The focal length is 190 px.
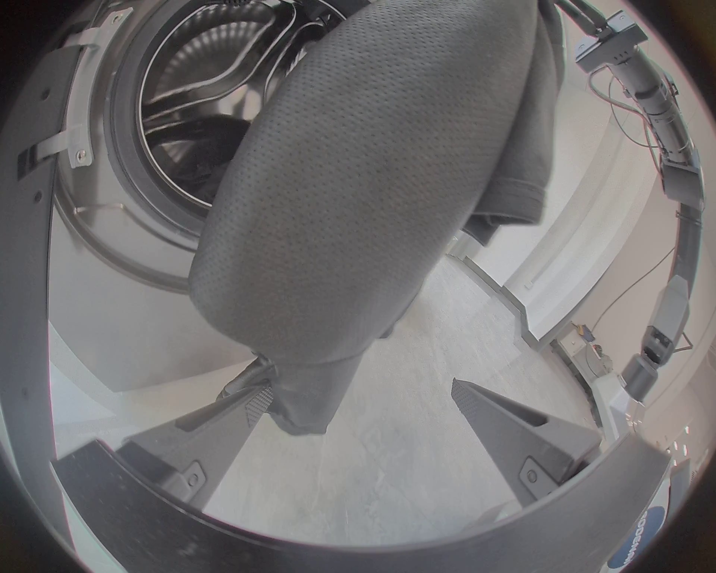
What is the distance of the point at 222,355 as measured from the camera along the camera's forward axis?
31.5 centimetres

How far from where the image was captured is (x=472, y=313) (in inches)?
47.09

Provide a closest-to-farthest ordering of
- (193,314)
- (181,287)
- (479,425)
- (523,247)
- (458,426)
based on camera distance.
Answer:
1. (479,425)
2. (181,287)
3. (193,314)
4. (458,426)
5. (523,247)

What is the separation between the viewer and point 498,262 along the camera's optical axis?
1.971 m

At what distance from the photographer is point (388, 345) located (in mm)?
647

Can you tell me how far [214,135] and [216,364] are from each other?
0.468 meters

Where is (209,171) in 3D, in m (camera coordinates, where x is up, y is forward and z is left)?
(0.198, 0.251, 0.256)

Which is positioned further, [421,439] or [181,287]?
[421,439]

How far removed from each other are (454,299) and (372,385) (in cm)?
96.8

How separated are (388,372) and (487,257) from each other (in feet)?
7.084

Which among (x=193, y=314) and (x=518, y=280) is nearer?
(x=193, y=314)

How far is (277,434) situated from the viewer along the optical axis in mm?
310

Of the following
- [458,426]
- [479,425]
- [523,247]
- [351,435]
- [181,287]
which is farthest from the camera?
[523,247]

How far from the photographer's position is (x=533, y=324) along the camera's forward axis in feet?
4.441

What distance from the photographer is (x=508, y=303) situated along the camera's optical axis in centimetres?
193.7

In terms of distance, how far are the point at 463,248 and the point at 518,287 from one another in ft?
3.093

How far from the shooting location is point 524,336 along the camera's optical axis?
4.396 ft

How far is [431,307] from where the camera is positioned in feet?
3.258

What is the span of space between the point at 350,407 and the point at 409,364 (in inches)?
11.00

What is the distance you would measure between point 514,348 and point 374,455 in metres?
1.336

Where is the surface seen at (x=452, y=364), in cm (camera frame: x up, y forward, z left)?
(-32.8, 72.0, -39.6)

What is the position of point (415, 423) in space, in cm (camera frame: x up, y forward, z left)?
(-38.5, 45.7, -16.1)

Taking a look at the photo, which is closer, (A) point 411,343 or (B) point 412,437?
(B) point 412,437
